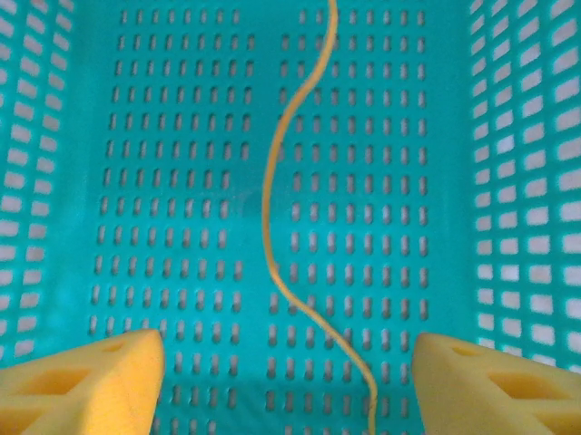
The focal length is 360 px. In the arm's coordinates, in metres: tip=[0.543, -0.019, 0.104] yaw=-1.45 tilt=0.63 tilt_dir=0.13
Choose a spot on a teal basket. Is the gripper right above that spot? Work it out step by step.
Teal basket: at (427, 201)
Where the gripper would land: (287, 320)
Error right in the picture: about 0.067 m
Error up in the picture: about 0.057 m
Picture right, in the arm's axes = (cos(yaw), sin(yaw)) = (cos(-1.45), sin(-1.45)) = (0.121, -0.993)
Picture up, in the arm's axes = (-sin(yaw), cos(yaw)) = (0.993, 0.121)
Move = error right * picture right + error up * picture up = 0.067 * (0.121, -0.993) + 0.057 * (0.993, 0.121) = (0.065, -0.060) m
Goal = tip + move = (0.543, -0.019) + (0.065, -0.060) = (0.608, -0.079) m
Length of the move = sqrt(0.065^2 + (-0.060)^2) = 0.088 m
Lined up (within 0.02 m)? 0.088 >= 0.02, so no
